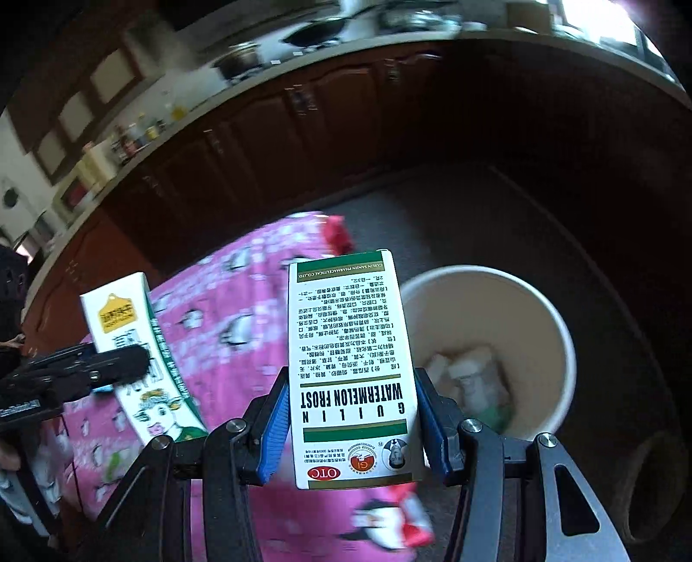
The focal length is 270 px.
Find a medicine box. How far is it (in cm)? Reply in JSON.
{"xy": [353, 368], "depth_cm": 10.4}
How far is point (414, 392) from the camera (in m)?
0.100
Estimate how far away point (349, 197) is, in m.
1.341
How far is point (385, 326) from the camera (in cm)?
11.2
